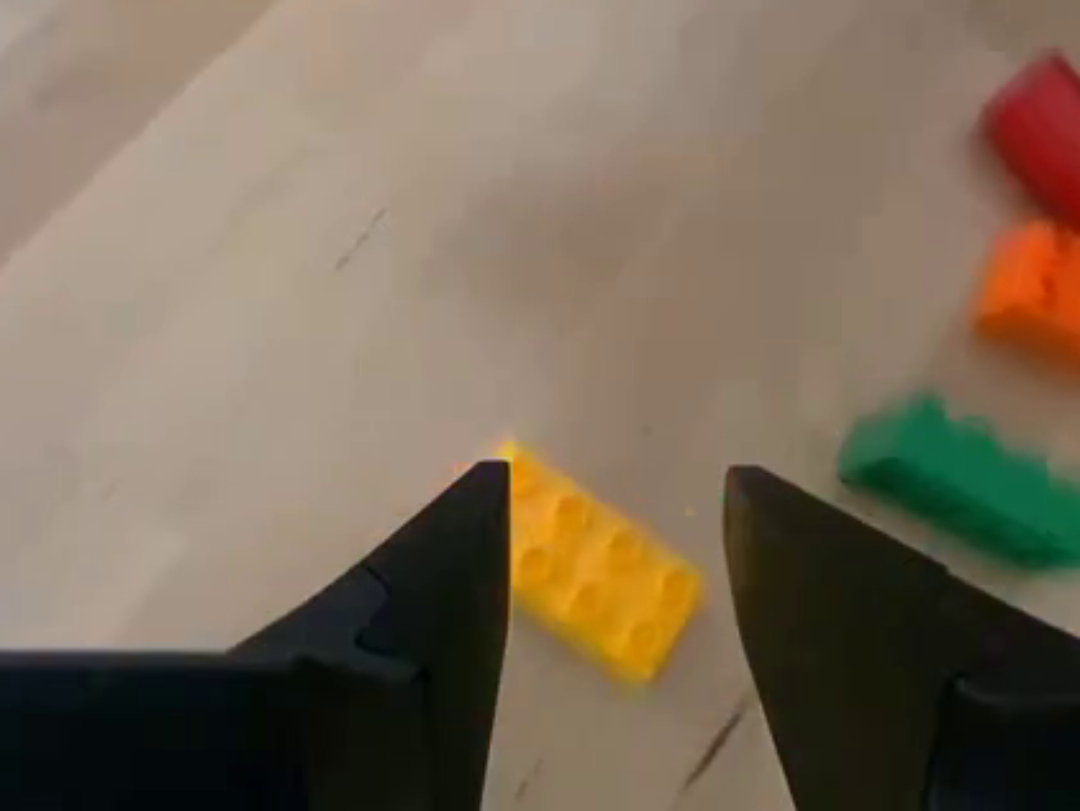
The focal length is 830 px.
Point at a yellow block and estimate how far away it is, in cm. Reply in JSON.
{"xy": [593, 560], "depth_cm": 21.0}
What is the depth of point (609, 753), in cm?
21.7
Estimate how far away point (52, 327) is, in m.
0.231
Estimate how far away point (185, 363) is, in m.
0.232
